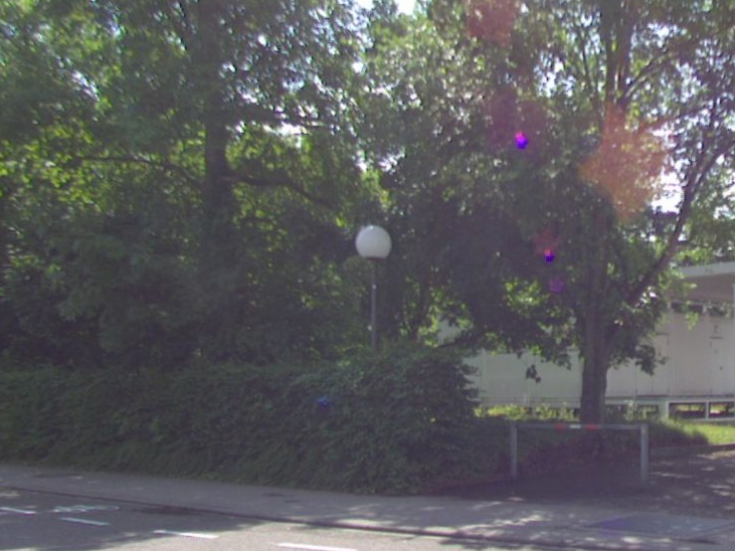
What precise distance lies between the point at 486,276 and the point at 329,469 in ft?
13.4

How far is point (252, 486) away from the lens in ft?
54.4

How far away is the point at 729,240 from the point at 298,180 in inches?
381

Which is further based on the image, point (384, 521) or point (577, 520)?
point (384, 521)

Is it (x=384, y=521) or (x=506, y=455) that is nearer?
(x=384, y=521)

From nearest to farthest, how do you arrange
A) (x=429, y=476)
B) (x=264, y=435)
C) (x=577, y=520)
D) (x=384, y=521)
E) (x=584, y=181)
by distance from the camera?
(x=577, y=520) → (x=384, y=521) → (x=584, y=181) → (x=429, y=476) → (x=264, y=435)

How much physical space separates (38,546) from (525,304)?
45.2 ft

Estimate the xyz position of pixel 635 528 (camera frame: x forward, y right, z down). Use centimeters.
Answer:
(1003, 278, 255)

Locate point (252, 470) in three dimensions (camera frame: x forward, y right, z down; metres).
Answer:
(16.70, -1.80, 3.07)

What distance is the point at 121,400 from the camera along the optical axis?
67.3 feet

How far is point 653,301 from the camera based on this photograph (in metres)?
19.7

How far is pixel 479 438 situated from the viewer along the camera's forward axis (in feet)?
52.4

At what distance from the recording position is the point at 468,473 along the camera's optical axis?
47.7 ft

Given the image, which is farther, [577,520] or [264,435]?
[264,435]

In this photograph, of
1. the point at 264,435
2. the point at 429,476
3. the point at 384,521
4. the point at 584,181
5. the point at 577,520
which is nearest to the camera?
the point at 577,520

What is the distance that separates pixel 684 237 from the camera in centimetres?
1770

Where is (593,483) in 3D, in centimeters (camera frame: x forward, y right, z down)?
(1453, 336, 300)

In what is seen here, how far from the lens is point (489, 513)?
39.2 feet

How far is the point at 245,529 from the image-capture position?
12012 millimetres

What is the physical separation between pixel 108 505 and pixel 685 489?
822 cm

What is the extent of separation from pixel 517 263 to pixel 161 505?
22.4 ft

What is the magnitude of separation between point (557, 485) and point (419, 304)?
5.11 meters

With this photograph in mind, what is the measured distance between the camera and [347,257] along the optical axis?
18972mm
